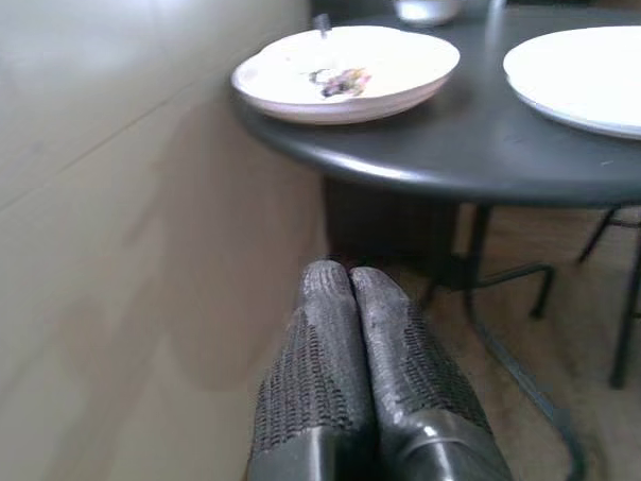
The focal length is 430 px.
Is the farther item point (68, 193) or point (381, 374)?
point (68, 193)

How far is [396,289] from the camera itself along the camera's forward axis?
0.083 m

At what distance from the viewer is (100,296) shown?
1.321ft

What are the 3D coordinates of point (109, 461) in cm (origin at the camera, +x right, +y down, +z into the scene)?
(-21.3, 22.3, 43.4)

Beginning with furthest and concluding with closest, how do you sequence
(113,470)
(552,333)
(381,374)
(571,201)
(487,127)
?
1. (552,333)
2. (113,470)
3. (487,127)
4. (571,201)
5. (381,374)

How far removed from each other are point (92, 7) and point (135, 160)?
0.450 feet

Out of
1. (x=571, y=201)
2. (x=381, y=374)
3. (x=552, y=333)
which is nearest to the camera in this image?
(x=381, y=374)

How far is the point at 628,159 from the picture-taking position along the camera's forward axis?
0.951ft

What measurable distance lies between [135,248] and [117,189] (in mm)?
67

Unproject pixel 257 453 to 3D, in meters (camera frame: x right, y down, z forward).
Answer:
(-0.009, 0.030, 0.061)

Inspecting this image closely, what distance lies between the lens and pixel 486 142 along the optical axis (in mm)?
333

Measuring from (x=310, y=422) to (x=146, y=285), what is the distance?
1.487 feet

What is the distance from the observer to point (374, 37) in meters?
0.475

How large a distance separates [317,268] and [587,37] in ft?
1.538

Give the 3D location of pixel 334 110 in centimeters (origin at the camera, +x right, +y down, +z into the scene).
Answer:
(1.1, -10.1, 33.6)

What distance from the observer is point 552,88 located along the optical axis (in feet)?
1.278

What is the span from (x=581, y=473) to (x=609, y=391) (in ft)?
0.627

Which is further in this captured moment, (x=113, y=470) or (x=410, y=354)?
(x=113, y=470)

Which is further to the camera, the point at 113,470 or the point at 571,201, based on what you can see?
the point at 113,470

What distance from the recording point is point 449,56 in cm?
37.9

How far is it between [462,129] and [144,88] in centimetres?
31.4

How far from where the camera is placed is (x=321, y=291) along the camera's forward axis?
82mm

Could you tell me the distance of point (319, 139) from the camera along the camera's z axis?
0.360 meters
